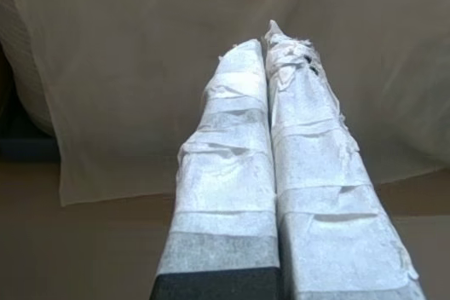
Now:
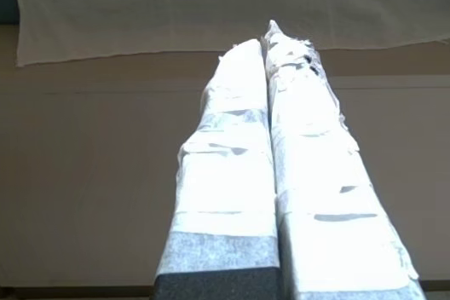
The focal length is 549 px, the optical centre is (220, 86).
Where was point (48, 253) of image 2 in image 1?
out of view
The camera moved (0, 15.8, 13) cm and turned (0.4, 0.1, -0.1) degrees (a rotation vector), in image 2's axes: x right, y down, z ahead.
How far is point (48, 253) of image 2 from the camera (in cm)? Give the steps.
Same point in image 1: out of view, so can't triangulate
Depth by eye ≈ 64.7 cm
